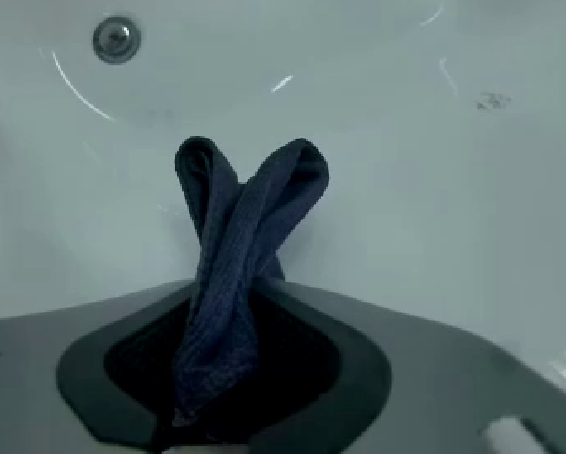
The range offset of the spot at pixel (50, 2) beyond the spot at pixel (201, 327) is 2 inches.
From the lens, the spot at pixel (242, 234) is about 4 inches away.
Between the spot at pixel (295, 315) and the spot at pixel (207, 105), the one closer to the camera is the spot at pixel (295, 315).
The depth of the spot at pixel (262, 222) is 4 inches.
From where the picture was taken, the spot at pixel (171, 24) is about 9 inches away.
